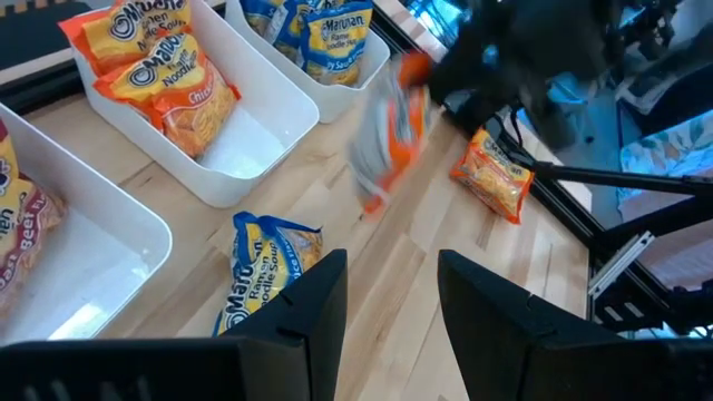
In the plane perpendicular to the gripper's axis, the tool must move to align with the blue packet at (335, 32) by 42 millimeters left and 103 millimeters up.
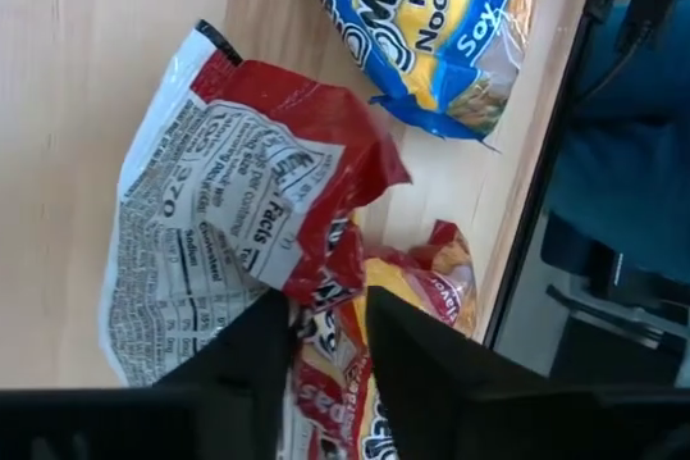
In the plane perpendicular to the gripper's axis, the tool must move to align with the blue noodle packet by 48 millimeters right and 69 millimeters up.
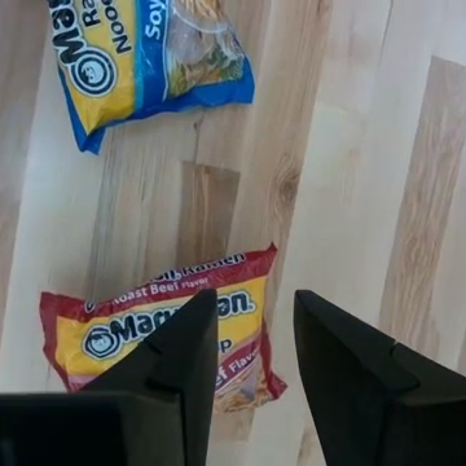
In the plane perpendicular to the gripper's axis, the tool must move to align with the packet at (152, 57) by 45 millimeters left and 69 millimeters up.
